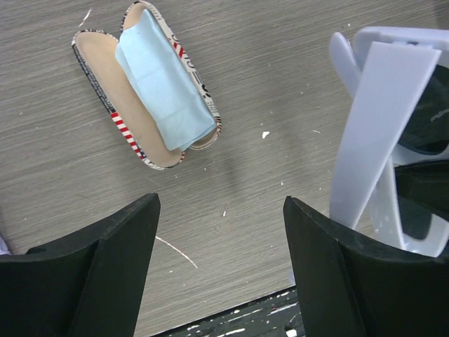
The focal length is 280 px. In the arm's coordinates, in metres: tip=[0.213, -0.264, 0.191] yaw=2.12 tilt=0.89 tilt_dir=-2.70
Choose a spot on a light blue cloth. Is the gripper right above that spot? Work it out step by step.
Light blue cloth: at (163, 84)
Going straight down, the gripper lands at: (202, 183)
Gap right in the picture: about -0.045 m
Gap up in the picture: about 0.107 m
Picture right, in the arm's axes = (cos(yaw), sin(yaw)) = (cos(2.12), sin(2.12)) = (-0.522, 0.853)
Picture up, in the arm's axes = (-sin(yaw), cos(yaw)) = (-0.853, -0.522)
Move = gap right * picture right + gap up * picture up = -0.045 * (-0.522, 0.853) + 0.107 * (-0.853, -0.522) = (-0.068, -0.094) m
Target = tip + move = (0.213, -0.264) + (-0.068, -0.094) = (0.145, -0.358) m
Distance to move = sqrt((-0.068)^2 + (-0.094)^2) = 0.116 m
Lined up (within 0.02 m)? 0.116 >= 0.02, so no
